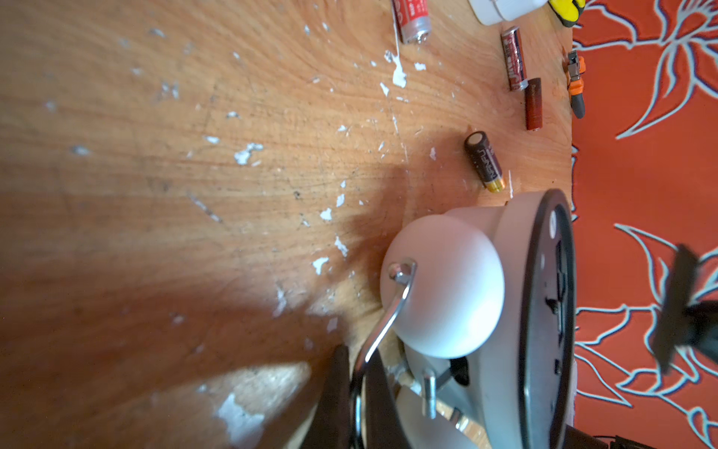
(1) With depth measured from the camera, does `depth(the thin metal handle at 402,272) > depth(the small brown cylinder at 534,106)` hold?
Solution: no
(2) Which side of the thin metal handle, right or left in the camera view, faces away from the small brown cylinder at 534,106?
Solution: left
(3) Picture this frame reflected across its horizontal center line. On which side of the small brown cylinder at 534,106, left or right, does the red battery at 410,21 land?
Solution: left
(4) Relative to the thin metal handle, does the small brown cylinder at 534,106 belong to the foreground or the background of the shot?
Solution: the background
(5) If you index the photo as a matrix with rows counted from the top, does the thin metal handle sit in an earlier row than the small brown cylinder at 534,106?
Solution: no
